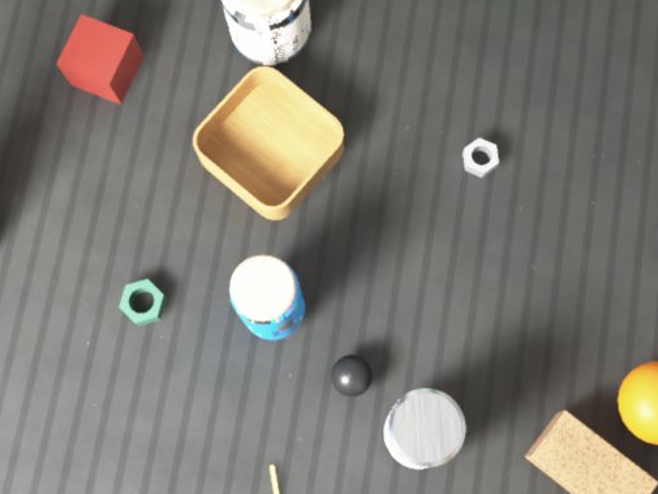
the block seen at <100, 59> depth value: 104.9 cm
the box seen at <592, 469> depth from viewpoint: 96.8 cm
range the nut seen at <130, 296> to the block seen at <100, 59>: 23.6 cm
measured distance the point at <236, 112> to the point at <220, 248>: 14.2 cm
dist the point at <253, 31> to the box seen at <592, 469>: 51.7 cm
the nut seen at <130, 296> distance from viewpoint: 104.0 cm
